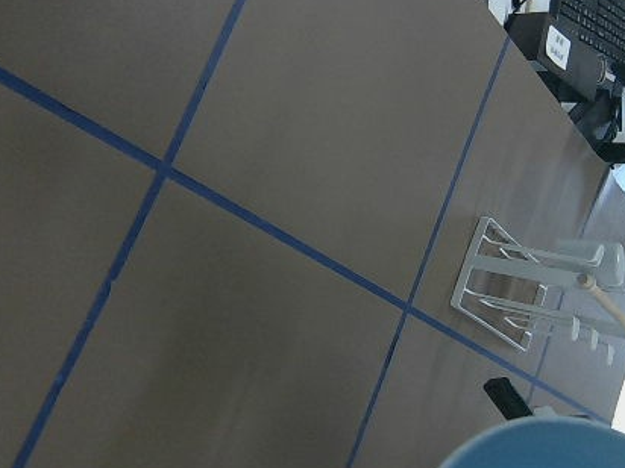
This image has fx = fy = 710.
More than 30 cm between the camera and the spot at (380,229)? Write 1 for yes and 0 for no.
Answer: 1
In this image, which is closer: the spot at (464,59) or the spot at (99,243)?
Answer: The spot at (99,243)
Tell me how far into the scene the spot at (401,237) sits, measured from the camera. In centimeters, please. Round it.
Answer: Approximately 84 cm
how far between the spot at (464,59) and the spot at (138,41)
In centimeters, please. Round it.
Answer: Approximately 46 cm
